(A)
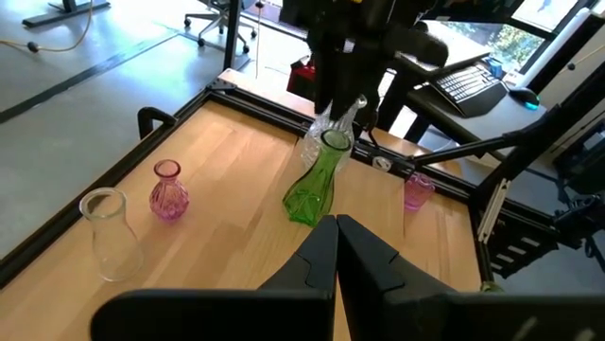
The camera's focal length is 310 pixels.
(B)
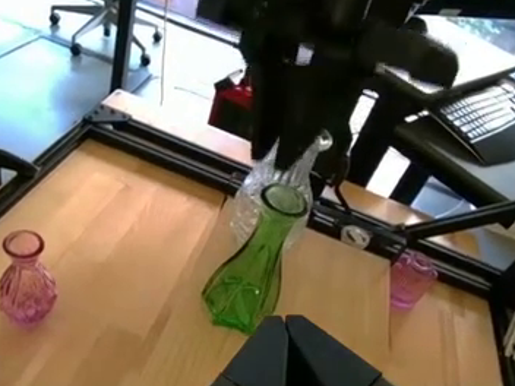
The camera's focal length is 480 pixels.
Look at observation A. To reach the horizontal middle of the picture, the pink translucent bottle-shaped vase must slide right.
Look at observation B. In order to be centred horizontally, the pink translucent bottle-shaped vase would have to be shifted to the right.
